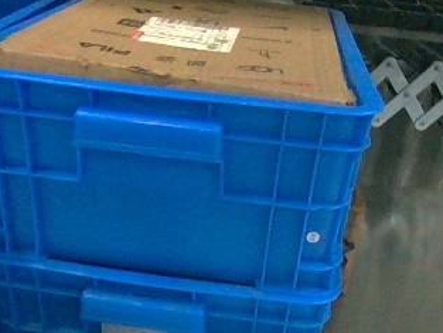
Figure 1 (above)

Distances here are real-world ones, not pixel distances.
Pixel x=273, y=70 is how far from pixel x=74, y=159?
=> Approx. 194mm.
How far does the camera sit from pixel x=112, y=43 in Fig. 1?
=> Approx. 534mm.
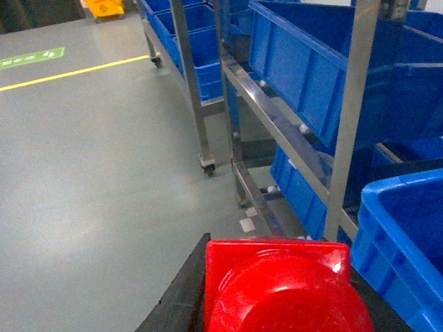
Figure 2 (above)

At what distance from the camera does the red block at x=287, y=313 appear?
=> Approx. 62mm.
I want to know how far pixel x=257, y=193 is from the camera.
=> Approx. 1162mm.
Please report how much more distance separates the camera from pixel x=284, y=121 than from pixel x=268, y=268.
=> Approx. 680mm.
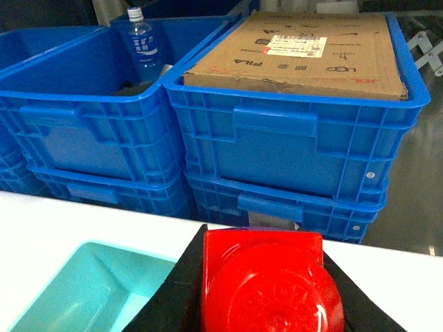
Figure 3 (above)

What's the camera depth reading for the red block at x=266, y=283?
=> Approx. 63mm.
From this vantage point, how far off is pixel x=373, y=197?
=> Approx. 380mm.
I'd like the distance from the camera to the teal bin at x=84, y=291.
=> Approx. 323mm.
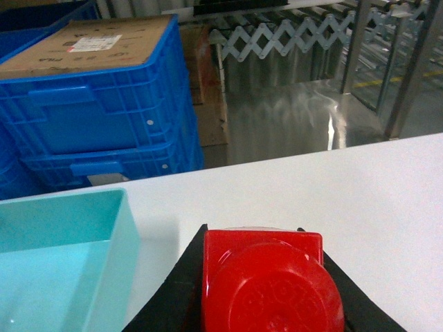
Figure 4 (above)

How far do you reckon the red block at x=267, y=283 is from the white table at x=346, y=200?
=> Approx. 448mm.
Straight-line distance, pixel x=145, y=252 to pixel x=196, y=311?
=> Approx. 372mm.
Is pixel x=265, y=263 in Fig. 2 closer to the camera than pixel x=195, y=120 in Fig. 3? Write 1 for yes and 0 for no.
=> 1
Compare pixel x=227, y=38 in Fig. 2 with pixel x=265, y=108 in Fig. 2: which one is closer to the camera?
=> Pixel x=265, y=108 in Fig. 2.
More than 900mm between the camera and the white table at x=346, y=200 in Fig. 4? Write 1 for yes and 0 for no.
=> 0
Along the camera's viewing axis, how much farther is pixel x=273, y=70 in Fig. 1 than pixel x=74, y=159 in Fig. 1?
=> Approx. 85mm.
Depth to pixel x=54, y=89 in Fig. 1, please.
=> Approx. 403mm.
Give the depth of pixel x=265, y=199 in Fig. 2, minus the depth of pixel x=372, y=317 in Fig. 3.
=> 1082mm.
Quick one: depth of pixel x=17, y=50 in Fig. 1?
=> Approx. 439mm.
